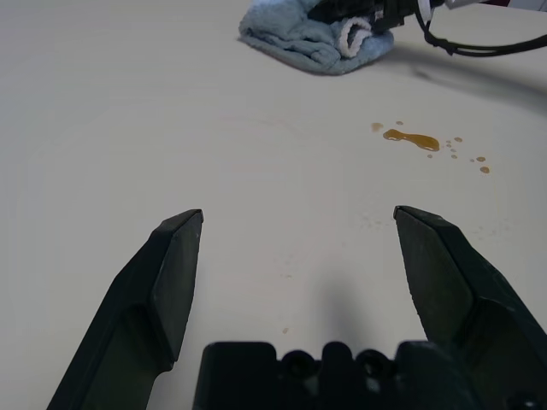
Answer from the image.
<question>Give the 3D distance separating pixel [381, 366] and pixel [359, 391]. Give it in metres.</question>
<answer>0.007</answer>
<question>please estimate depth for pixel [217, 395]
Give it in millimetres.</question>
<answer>57</answer>
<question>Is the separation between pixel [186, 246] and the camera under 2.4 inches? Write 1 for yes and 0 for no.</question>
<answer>0</answer>
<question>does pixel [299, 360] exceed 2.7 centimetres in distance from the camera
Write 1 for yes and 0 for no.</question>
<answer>1</answer>
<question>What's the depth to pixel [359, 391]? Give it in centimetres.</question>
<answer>5.7</answer>
